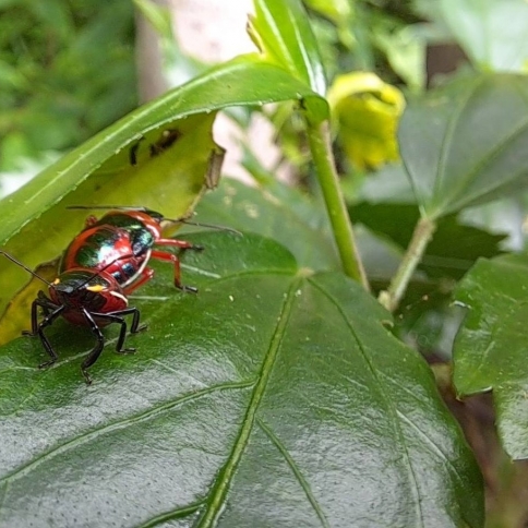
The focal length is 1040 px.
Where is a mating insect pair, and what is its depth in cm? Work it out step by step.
Pixel: (103, 276)
Endpoints: (39, 366), (162, 215)
Span in the image = √((162 − 39)² + (366 − 215)²) = 195 px
True span ≈ 2.2 cm
Distance from the camera = focal length × true span / span in the image = 1040 × 2.2 / 195 = 11.7 cm
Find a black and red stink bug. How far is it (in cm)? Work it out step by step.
Pixel: (128, 244)
Endpoints: (71, 242), (235, 231)
Span in the image = √((235 − 71)² + (242 − 231)²) = 164 px
True span ≈ 1.9 cm
Distance from the camera = focal length × true span / span in the image = 1040 × 1.9 / 164 = 12.0 cm
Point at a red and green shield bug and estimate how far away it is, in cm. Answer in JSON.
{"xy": [79, 309], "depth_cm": 11.3}
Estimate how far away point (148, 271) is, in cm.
12.0
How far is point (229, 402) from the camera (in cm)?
10.2
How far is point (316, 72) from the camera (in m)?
0.126
